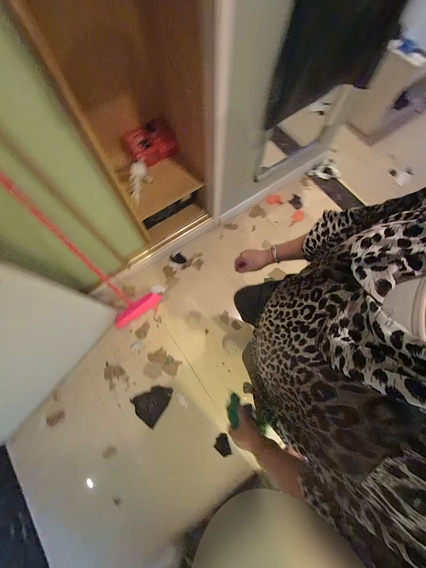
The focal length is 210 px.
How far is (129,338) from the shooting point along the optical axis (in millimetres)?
1358

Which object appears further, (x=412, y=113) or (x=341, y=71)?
(x=412, y=113)

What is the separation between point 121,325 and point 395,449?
142.6 centimetres

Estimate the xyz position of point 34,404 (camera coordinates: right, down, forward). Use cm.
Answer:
(-101.7, 68.4, 120.1)

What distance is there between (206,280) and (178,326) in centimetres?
37.5

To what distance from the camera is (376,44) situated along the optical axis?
1105 mm

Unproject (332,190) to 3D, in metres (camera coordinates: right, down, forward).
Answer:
(0.956, -0.745, 1.686)

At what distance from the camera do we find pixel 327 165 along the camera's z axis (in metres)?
1.730

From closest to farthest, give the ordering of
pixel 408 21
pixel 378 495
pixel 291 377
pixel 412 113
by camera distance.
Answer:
1. pixel 378 495
2. pixel 291 377
3. pixel 408 21
4. pixel 412 113

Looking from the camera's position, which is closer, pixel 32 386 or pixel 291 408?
pixel 291 408

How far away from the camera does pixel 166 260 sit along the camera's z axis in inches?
59.06

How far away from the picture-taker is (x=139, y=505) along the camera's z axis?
114.2 centimetres

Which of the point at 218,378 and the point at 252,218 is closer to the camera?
the point at 218,378

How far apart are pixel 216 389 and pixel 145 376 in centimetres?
44.1

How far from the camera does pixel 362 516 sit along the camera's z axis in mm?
198

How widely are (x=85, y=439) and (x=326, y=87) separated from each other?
245.8 centimetres

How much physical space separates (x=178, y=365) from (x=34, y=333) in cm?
82.2

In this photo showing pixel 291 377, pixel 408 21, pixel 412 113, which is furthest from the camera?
pixel 412 113

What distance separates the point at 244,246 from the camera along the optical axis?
1.579 meters

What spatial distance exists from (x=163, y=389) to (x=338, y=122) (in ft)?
8.014

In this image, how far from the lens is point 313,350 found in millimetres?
228

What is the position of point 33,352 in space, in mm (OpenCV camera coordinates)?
(-1006, 384, 1181)

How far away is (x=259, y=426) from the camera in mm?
558
